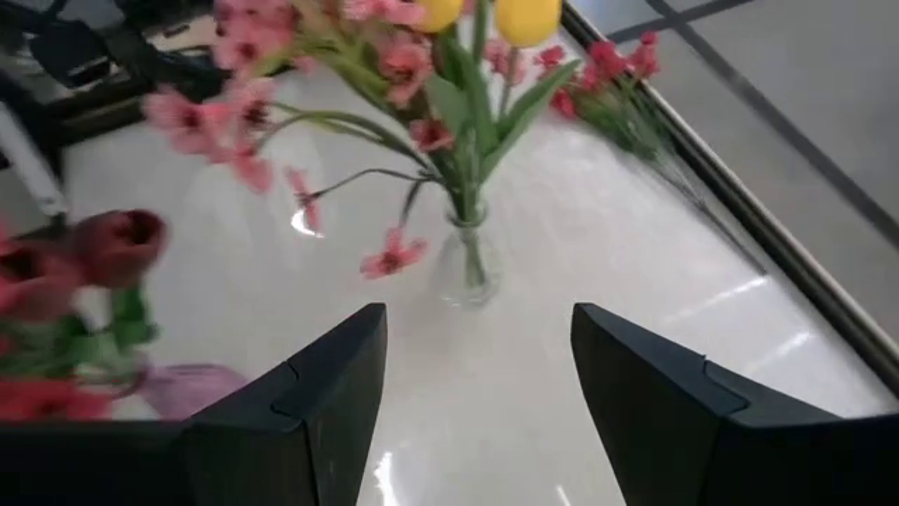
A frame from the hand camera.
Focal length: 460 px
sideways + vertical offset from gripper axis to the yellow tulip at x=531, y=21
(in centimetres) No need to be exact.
3 centimetres to the right and 8 centimetres up

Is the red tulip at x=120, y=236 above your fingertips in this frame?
yes

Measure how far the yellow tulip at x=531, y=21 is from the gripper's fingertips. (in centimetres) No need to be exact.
~18 centimetres

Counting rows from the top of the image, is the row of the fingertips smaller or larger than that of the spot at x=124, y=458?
smaller

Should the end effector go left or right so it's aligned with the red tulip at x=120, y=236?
left

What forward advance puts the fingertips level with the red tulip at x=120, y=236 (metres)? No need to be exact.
~0.09 metres

